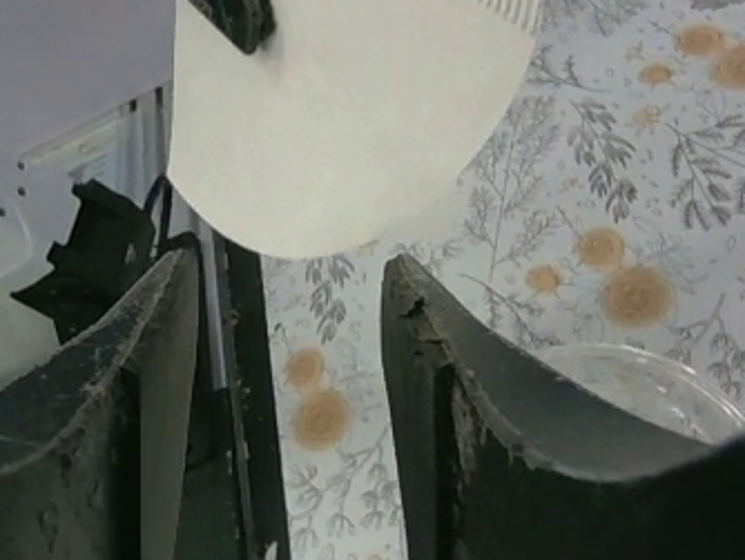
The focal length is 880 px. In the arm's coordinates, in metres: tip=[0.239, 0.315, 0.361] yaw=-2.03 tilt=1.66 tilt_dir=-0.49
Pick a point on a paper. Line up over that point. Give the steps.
Paper: pixel (311, 143)
Going straight down, the gripper lands: below the image
Gap right in the image ≈ -0.002 m
Gap up in the image ≈ 0.050 m
Image right, in the arm's axes = (cos(yaw), sin(yaw)) = (cos(-2.03), sin(-2.03)) = (-0.443, -0.896)
Image up, in the arm's axes = (-sin(yaw), cos(yaw)) = (0.896, -0.443)
Move = gap right * image right + gap up * image up = -0.002 * (-0.443, -0.896) + 0.050 * (0.896, -0.443) = (0.046, -0.020) m
New position = tip + move = (0.239, 0.315) + (0.046, -0.020) = (0.285, 0.295) m
Distance to move = sqrt(0.046^2 + (-0.020)^2) = 0.050 m
Lined up to begin with (within 0.02 m)? 0.050 >= 0.02, so no
